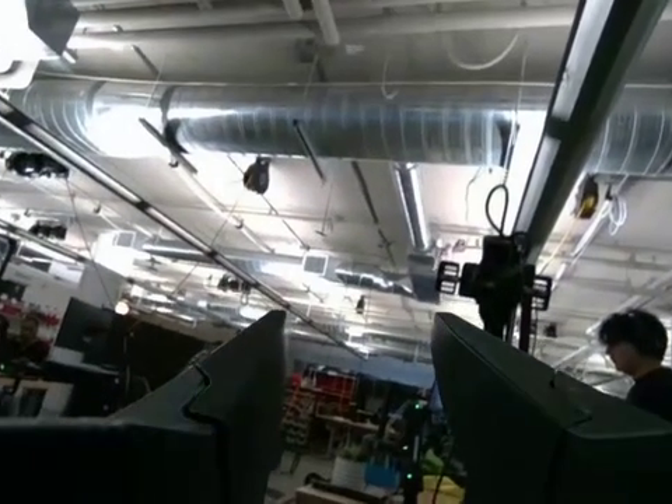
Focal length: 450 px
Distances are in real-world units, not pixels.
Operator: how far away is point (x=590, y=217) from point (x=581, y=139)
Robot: 1.86 m
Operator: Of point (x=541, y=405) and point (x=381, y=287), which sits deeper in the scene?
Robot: Point (x=381, y=287)
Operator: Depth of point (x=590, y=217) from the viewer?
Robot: 3.63 m
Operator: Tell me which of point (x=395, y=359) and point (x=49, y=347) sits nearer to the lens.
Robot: Point (x=49, y=347)
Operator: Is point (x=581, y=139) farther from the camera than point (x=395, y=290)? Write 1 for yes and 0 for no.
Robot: 0
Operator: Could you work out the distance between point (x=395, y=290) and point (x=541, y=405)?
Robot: 5.77 m
